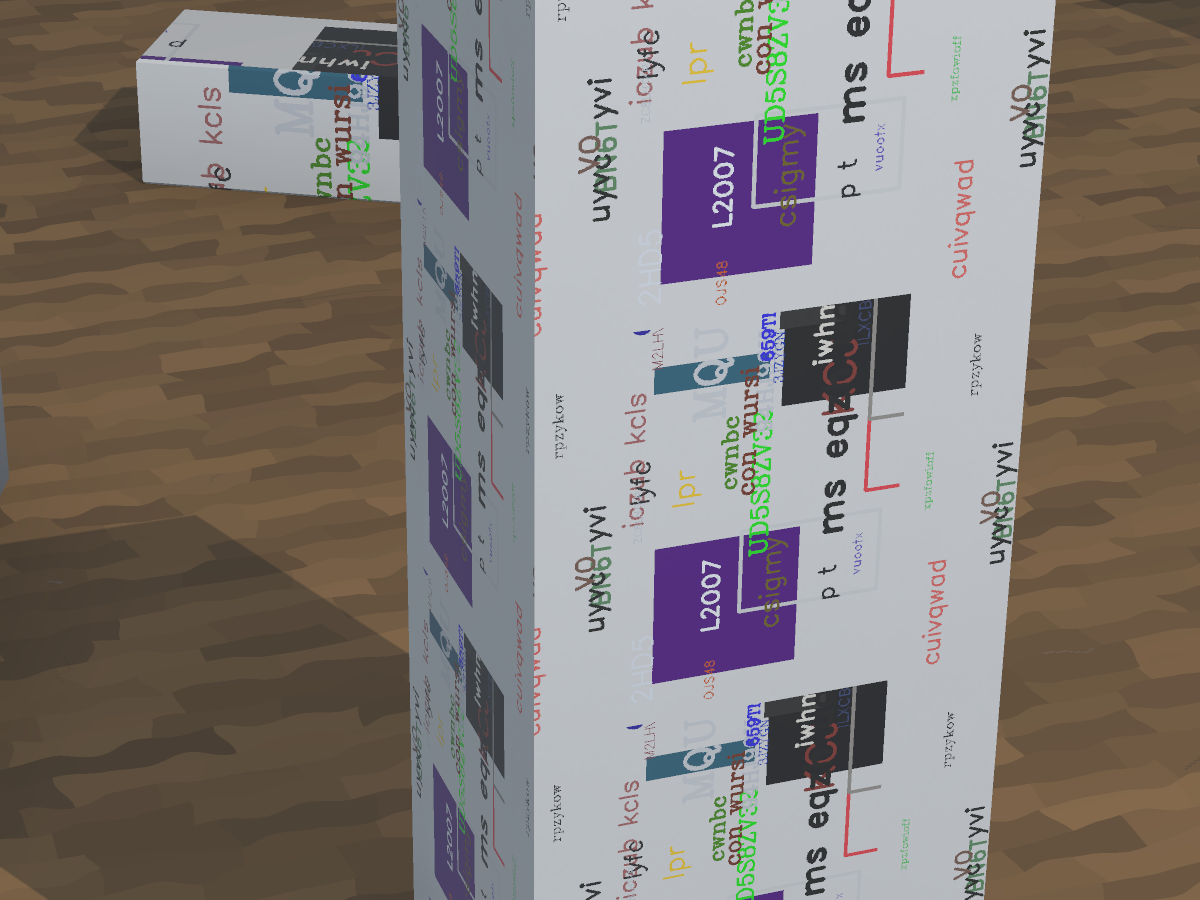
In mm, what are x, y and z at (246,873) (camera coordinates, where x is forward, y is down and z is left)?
(569, 77, 64)

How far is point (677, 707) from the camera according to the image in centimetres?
44.9

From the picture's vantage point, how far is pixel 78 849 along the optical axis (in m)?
0.575

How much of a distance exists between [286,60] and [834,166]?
0.452 metres

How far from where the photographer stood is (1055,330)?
786 mm

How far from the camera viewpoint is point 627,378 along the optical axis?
0.422m

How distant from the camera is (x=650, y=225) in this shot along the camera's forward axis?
413 millimetres

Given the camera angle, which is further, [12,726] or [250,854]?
[12,726]

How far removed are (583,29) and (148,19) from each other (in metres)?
0.615

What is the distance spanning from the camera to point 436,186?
450mm

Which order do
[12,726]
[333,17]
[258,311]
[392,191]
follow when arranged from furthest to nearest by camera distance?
[333,17] > [392,191] > [258,311] > [12,726]

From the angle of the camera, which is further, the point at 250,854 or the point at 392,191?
the point at 392,191

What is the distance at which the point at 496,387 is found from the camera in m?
0.435

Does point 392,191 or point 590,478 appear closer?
point 590,478

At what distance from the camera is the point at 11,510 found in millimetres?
694

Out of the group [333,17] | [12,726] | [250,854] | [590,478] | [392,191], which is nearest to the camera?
[590,478]

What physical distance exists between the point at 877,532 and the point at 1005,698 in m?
0.188

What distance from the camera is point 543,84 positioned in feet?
1.309

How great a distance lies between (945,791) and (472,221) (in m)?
0.115

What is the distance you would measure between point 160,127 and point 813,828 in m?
0.443

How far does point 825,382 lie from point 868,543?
28mm

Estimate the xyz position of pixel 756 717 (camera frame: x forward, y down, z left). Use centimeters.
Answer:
(45.5, 3.9, -2.3)

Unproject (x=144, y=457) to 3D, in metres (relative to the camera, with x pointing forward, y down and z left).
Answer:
(0.717, 0.002, 0.105)
